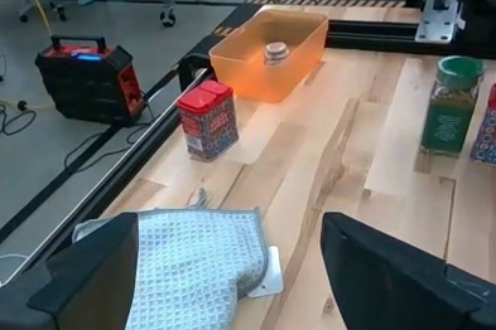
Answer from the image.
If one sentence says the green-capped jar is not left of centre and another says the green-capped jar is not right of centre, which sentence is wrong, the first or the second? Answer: the second
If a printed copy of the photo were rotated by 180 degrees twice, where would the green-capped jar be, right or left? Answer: right
